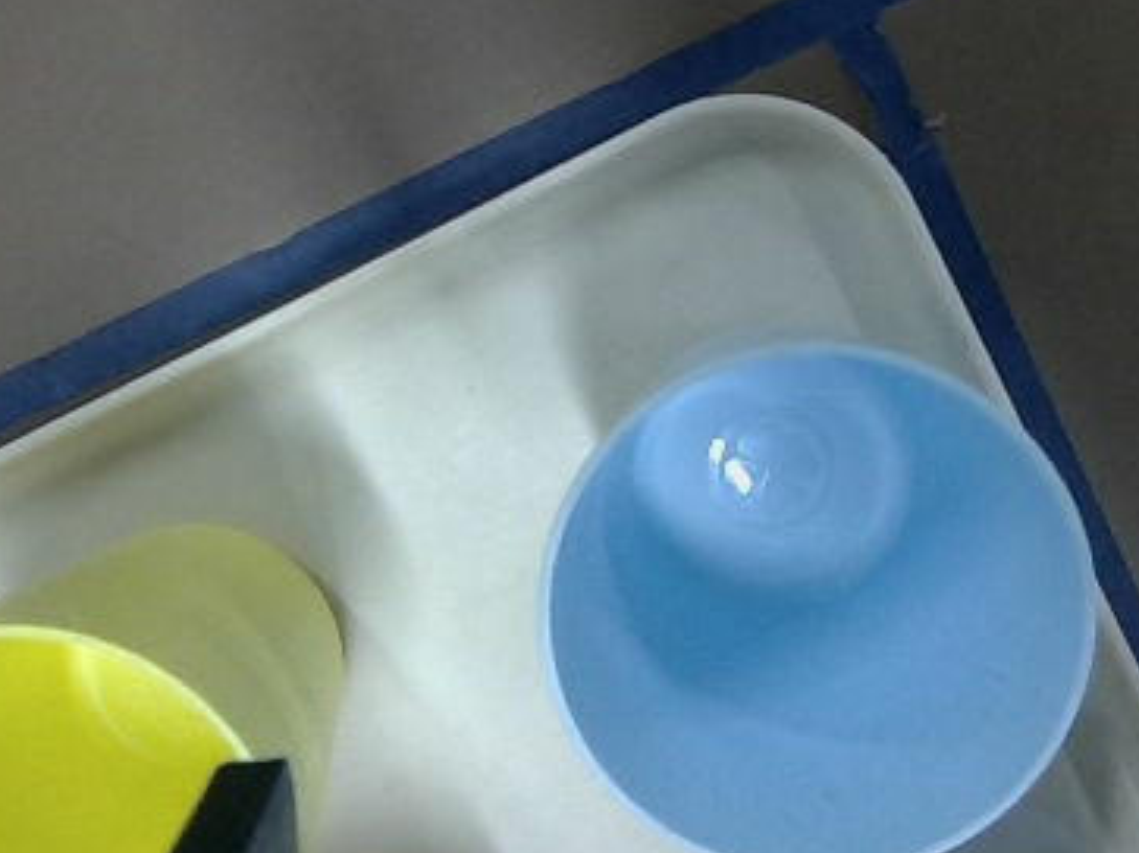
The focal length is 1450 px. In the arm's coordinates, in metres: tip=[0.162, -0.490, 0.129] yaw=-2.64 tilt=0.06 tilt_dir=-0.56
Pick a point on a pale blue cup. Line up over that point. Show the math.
Pale blue cup: pixel (820, 613)
Going straight down, the gripper lands at: (704, 526)
Offset right in the image ≈ 0.021 m
Offset up in the image ≈ -0.015 m
Image right, in the arm's axes = (cos(yaw), sin(yaw)) = (cos(-2.64), sin(-2.64)) = (-0.877, -0.481)
Image up, in the arm's axes = (-sin(yaw), cos(yaw)) = (0.481, -0.877)
Move = offset right × image right + offset up × image up = 0.021 × (-0.877, -0.481) + (-0.015) × (0.481, -0.877) = (-0.026, 0.003) m
Target = tip + move = (0.162, -0.490) + (-0.026, 0.003) = (0.136, -0.487) m
Length of the move = √((-0.026)² + 0.003²) = 0.026 m
Already lined up (within 0.02 m)? 0.026 ≥ 0.02, so no
